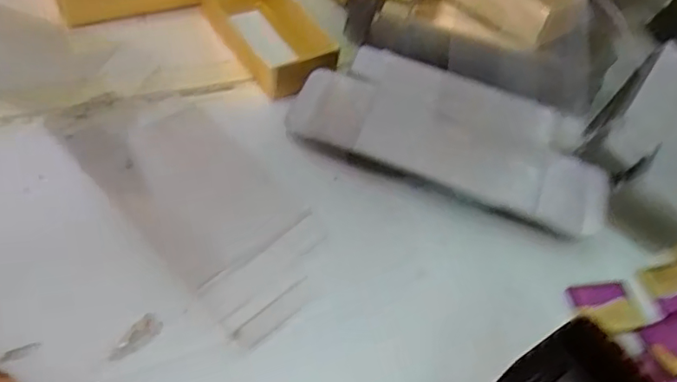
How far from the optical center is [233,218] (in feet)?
1.161

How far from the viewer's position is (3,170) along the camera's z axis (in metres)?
0.347

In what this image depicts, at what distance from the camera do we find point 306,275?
13.15 inches

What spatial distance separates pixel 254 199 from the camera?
0.363m

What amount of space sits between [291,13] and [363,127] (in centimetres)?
21.5

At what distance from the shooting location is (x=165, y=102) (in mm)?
402

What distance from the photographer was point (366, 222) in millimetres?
356

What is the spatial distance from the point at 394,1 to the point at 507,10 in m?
0.083

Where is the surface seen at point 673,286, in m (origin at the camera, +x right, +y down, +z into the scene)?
(0.211, 0.060, 0.366)

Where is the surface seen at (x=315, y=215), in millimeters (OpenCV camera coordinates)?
(-14, 15, 356)

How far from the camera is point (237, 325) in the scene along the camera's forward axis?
31.2cm

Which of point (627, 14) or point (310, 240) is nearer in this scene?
point (310, 240)

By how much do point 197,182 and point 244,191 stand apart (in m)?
0.030

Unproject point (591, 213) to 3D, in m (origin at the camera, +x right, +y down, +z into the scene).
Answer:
(0.160, 0.014, 0.368)

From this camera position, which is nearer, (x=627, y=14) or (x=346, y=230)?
(x=346, y=230)

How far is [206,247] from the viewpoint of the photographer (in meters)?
0.337

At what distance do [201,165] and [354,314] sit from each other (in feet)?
0.452

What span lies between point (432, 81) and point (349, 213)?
11.2 cm

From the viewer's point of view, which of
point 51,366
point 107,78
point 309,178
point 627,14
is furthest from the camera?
point 627,14

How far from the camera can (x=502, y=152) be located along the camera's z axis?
0.377 m

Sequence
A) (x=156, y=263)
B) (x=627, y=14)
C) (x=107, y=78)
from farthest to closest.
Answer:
(x=627, y=14) → (x=107, y=78) → (x=156, y=263)

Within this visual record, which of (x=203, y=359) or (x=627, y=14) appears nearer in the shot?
(x=203, y=359)

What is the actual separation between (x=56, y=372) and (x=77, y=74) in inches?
8.61
